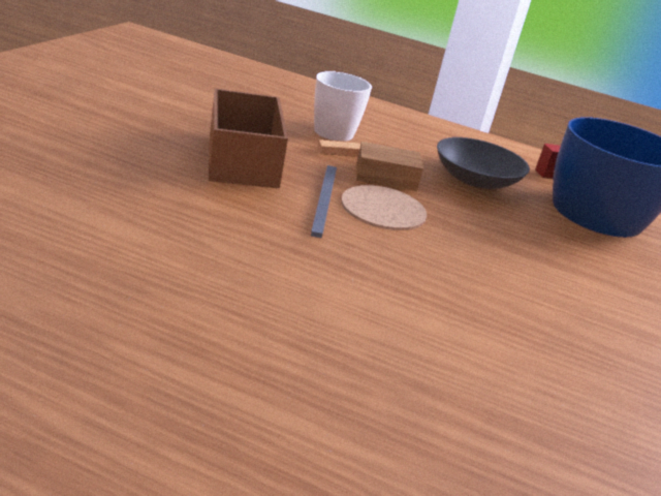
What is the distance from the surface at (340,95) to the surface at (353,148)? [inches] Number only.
2.9

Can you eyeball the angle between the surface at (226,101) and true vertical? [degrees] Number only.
0

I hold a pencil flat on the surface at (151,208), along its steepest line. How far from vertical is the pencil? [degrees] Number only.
90

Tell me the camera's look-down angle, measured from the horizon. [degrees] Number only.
30

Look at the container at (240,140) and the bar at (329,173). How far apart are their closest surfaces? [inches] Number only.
1.9

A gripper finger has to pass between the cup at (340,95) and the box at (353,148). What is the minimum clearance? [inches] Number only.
1.1

